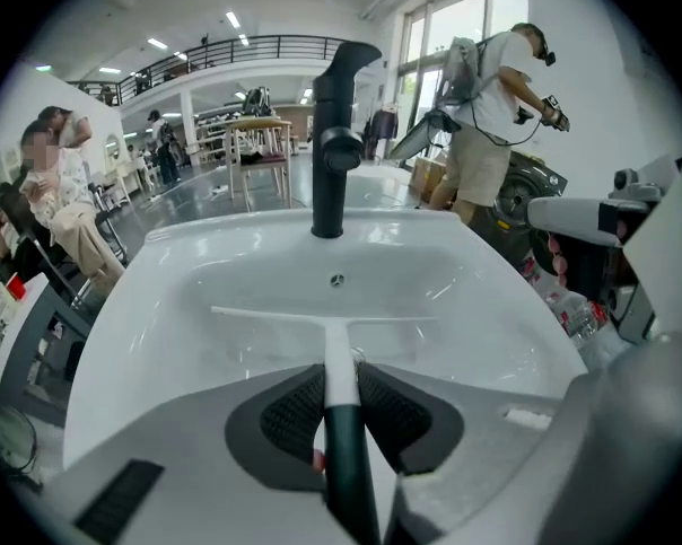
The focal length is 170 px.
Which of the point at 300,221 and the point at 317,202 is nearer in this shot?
the point at 317,202

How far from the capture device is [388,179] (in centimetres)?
252.3

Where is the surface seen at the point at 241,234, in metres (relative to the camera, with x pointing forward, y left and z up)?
(0.219, 0.141, 0.055)

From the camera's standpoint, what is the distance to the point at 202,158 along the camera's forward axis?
141.42 inches

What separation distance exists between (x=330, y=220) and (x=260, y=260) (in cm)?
10.0

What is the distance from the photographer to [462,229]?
0.301 metres

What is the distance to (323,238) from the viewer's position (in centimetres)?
22.4

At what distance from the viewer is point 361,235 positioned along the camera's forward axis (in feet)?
0.789

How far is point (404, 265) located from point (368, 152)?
187.92 inches

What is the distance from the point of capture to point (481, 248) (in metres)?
0.262

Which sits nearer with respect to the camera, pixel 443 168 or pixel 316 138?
pixel 316 138

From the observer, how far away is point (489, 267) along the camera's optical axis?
0.230m

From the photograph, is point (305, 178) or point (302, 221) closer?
point (302, 221)

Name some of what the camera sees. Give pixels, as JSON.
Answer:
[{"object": "black faucet", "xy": [332, 135]}, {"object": "squeegee", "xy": [330, 346]}]

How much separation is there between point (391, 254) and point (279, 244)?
0.152 metres

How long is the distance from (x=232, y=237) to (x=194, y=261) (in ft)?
0.194

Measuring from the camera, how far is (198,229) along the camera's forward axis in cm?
21.3

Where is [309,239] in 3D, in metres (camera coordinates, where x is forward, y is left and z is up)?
(0.221, 0.041, 0.043)
